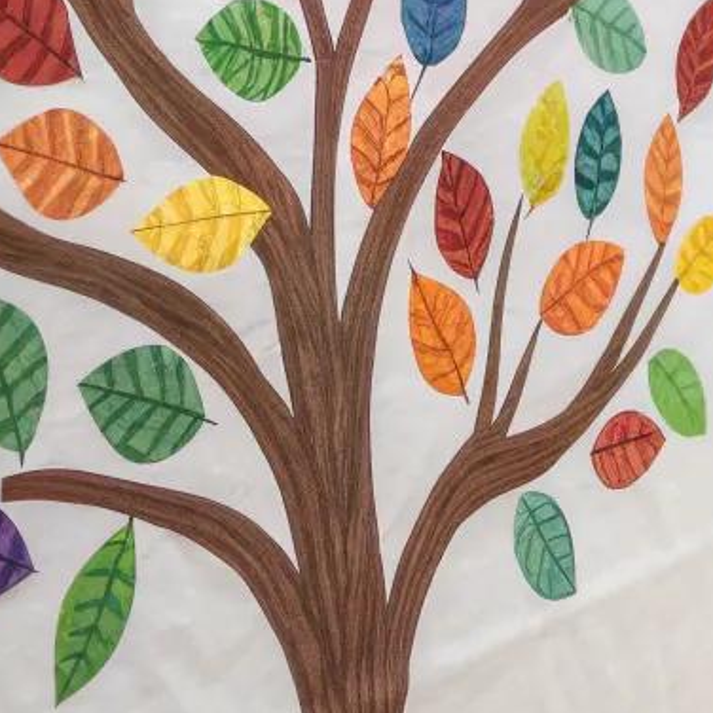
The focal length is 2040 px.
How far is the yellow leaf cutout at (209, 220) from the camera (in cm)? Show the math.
Edge pixels: (159, 203), (247, 255)
Real span ≈ 6.2 cm
Span in the image = √((247 - 159)² + (255 - 203)²) = 102 px
Depth = focal length · real span / span in the image = 2040 · 6.2 / 102 = 124.0 cm
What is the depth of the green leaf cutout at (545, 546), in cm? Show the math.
Edge pixels: (535, 491), (551, 602)
Real span ≈ 8.1 cm
Span in the image = √((551 - 535)² + (602 - 491)²) = 112 px
Depth = focal length · real span / span in the image = 2040 · 8.1 / 112 = 147.5 cm
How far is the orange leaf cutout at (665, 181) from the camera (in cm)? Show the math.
Edge pixels: (663, 120), (662, 244)
Real span ≈ 9.4 cm
Span in the image = √((663 - 662)² + (244 - 120)²) = 124 px
Depth = focal length · real span / span in the image = 2040 · 9.4 / 124 = 154.6 cm
